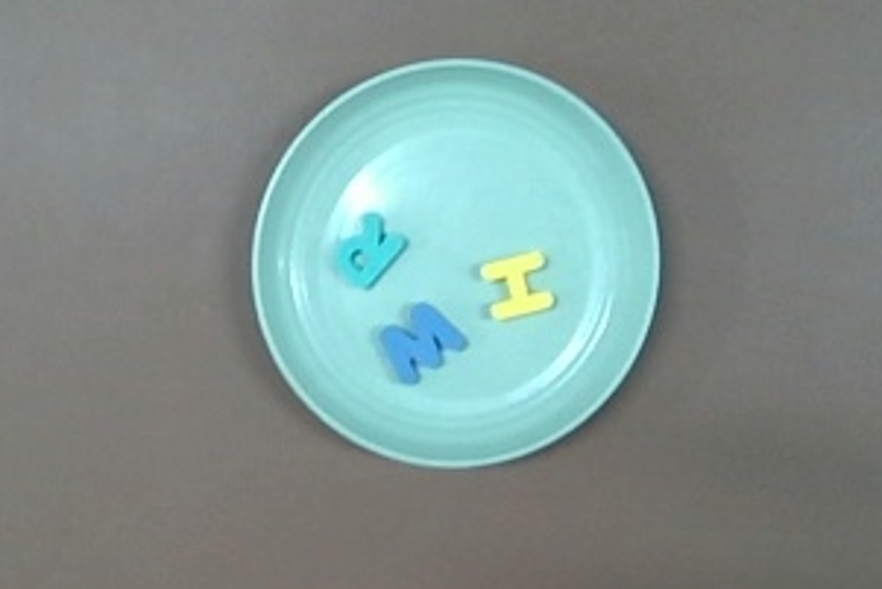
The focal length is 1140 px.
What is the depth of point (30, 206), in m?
0.596
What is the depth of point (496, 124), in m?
0.563
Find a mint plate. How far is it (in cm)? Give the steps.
Pixel: (505, 168)
Edge pixels: (253, 263), (660, 263)
Apparent span = 660 − 253 = 407 px
Real span ≈ 20.0 cm
Depth = focal length × real span / apparent span = 1140 × 20.0 / 407 = 56.0 cm
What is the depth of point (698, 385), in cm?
58.4
